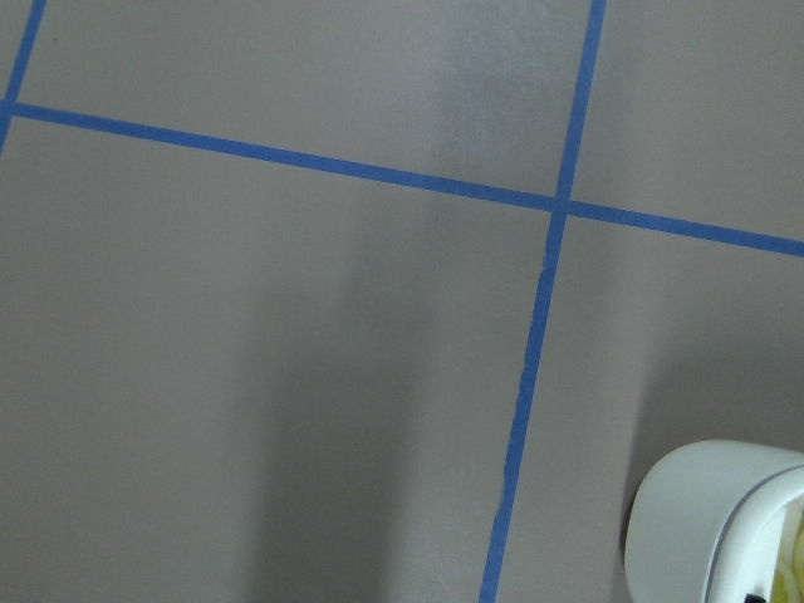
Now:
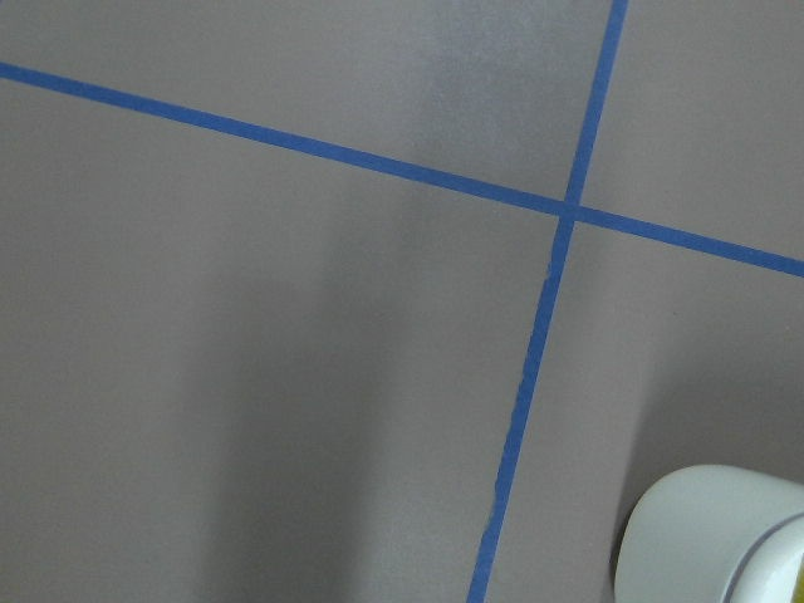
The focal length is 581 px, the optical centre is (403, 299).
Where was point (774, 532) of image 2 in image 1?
[755, 490]
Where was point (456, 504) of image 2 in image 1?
[468, 490]
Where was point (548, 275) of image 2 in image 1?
[543, 268]
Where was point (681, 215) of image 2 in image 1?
[669, 204]
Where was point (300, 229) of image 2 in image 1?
[309, 239]
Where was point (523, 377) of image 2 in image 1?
[525, 366]
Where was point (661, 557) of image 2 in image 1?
[660, 527]
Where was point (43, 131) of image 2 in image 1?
[73, 164]
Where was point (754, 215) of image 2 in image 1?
[741, 199]
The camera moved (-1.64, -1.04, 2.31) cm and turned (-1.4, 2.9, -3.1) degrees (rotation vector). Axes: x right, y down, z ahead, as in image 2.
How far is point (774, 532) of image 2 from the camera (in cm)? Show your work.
In image 1: (755, 490)
Lens distortion: small
Without the rotation = (755, 490) rotated by (1.4, -2.9, 3.1) degrees = (703, 487)
Disparity in x = 703 - 774 = -71 px
Pixels from centre = 703 - 403 = 300 px
Depth = (focal length × move right - pixels from centre × move ahead) / disparity = (581 × (-1.64) - 300 × 2.31) / (-71) = (-952.84 - 693) / (-71) = -1645.84 / (-71) = 23.2 cm
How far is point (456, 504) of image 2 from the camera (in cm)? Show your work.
In image 1: (468, 490)
Lens distortion: small
Without the rotation = (468, 490) rotated by (1.4, -2.9, 3.1) degrees = (428, 476)
Disparity in x = 428 - 456 = -28 px
Pixels from centre = 428 - 403 = 25 px
Depth = (focal length × move right - pixels from centre × move ahead) / disparity = (581 × (-1.64) - 25 × 2.31) / (-28) = (-952.84 - 57.75) / (-28) = -1010.59 / (-28) = 36.1 cm
